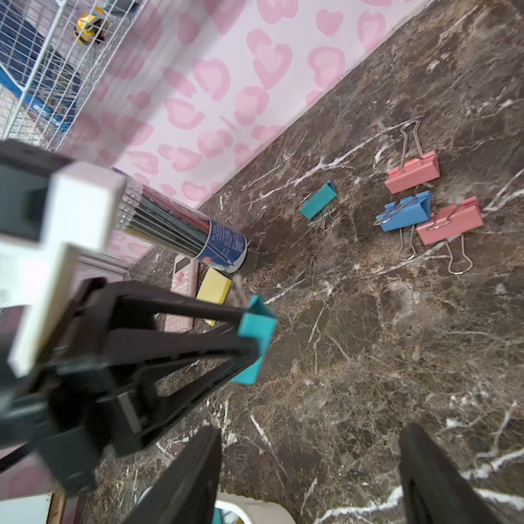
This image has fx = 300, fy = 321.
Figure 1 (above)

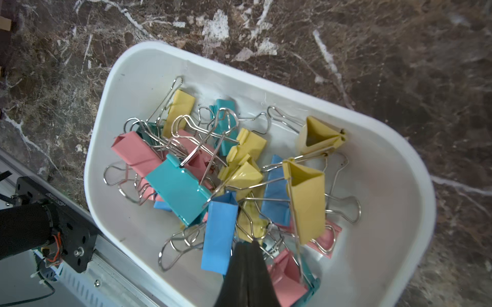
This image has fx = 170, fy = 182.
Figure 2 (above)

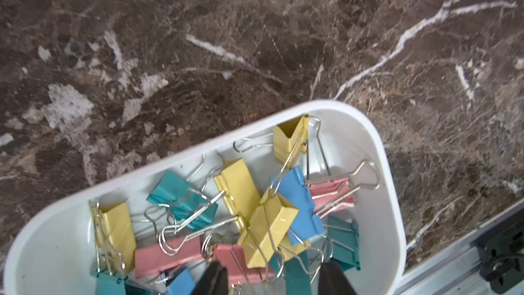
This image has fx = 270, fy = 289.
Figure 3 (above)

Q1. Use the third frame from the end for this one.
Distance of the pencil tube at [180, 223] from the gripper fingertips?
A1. 15.0 inches.

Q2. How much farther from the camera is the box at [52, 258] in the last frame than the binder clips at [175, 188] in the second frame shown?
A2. 2.0 inches.

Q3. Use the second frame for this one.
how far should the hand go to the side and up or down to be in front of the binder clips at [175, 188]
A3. Left by 2.1 inches, up by 0.3 inches.

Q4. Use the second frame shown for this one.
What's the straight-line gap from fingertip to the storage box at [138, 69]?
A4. 6.5 inches.

